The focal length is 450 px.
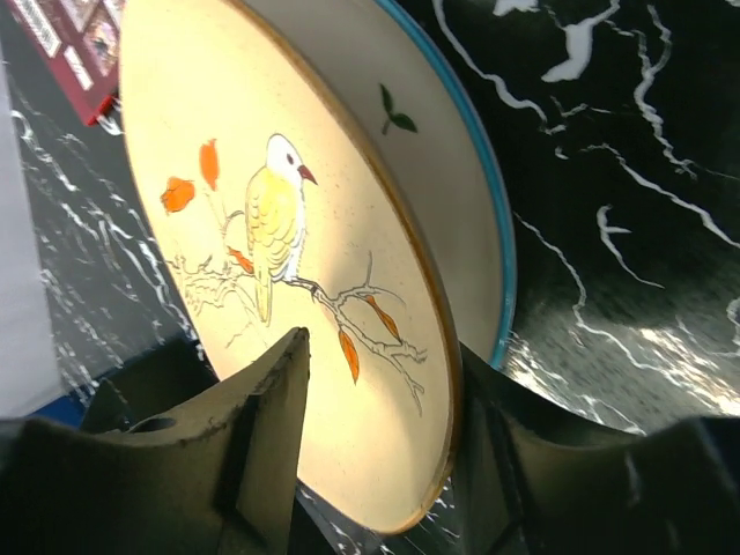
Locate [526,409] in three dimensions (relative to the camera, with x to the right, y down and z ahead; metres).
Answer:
(0.028, 0.023, 0.083)

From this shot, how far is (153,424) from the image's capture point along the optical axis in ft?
0.246

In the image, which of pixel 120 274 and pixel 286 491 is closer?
pixel 286 491

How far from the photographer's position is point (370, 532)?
0.295m

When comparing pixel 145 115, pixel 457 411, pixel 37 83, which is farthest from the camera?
pixel 37 83

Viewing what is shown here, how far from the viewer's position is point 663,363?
0.443 ft

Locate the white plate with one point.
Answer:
(468, 172)

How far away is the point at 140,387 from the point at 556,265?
24.5 centimetres

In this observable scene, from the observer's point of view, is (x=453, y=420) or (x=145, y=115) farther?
(x=145, y=115)

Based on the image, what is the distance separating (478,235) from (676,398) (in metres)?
0.082

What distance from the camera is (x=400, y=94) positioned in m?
0.104

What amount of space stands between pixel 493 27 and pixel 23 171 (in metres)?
0.457

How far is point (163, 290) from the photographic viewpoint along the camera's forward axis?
332mm

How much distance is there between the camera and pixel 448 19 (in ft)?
0.428

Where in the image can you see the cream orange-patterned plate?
(288, 231)

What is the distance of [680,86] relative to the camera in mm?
105

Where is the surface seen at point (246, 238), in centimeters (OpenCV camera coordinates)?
(-5.2, -1.8, 18.4)

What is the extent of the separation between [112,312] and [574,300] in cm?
42.0

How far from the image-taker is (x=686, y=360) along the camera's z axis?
0.429 feet
